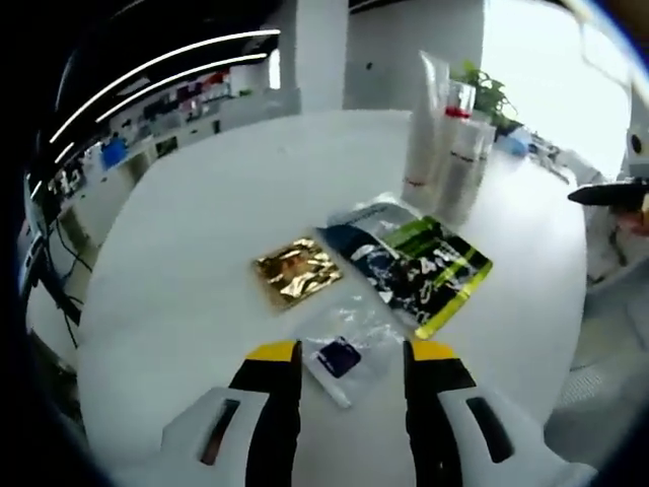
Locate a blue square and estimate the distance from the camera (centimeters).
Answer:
(337, 357), 12.6 centimeters

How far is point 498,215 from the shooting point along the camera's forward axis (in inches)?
10.02

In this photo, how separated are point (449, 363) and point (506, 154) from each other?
2.828 ft

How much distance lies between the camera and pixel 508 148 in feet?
2.056

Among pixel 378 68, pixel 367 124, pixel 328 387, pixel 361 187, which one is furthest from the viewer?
pixel 378 68

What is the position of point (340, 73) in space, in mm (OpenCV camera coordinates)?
(-69, -2255, 2075)

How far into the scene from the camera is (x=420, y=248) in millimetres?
195

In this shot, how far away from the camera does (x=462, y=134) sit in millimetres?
171

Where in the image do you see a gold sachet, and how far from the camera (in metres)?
(296, 271), 0.179 metres

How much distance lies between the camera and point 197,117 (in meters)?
2.952

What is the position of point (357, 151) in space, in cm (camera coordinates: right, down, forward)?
(2.5, -20.1, 41.1)

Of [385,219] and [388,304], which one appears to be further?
[385,219]

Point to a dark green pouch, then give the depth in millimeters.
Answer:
(422, 266), 180 millimeters

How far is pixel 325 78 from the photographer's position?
2031 millimetres

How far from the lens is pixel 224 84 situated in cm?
306.7

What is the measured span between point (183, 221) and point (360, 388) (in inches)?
11.65

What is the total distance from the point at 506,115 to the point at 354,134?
80.2cm

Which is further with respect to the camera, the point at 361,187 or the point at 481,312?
the point at 361,187

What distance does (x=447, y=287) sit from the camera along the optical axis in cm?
16.4

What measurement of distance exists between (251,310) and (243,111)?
110.9 cm
